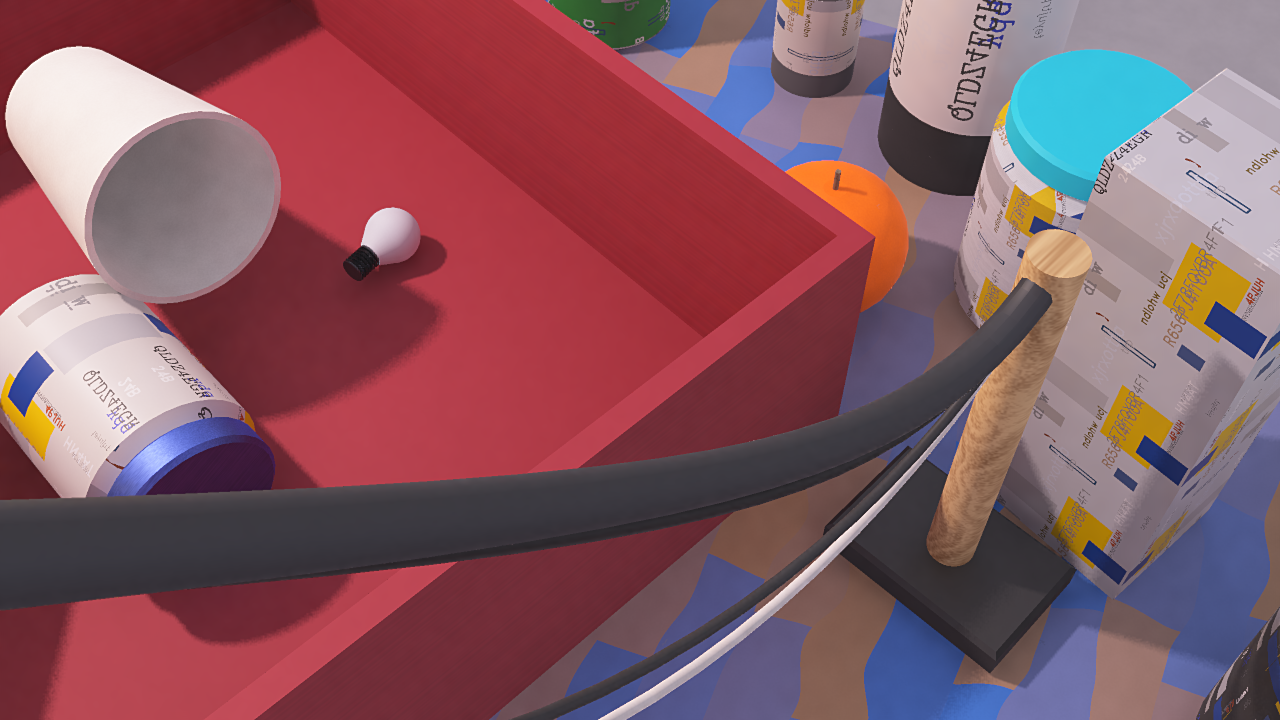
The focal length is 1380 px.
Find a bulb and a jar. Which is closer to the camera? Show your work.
Bulb: pixel (384, 242), depth ≈ 62.2 cm
Jar: pixel (119, 399), depth ≈ 50.5 cm
Compare the depths: 50.5 < 62.2
Answer: jar
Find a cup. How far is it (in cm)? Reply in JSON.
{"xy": [159, 188], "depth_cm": 61.1}
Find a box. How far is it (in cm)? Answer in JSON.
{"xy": [1161, 338], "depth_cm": 44.2}
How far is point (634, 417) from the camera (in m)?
0.447
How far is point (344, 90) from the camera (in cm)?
71.2
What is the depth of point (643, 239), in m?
0.606
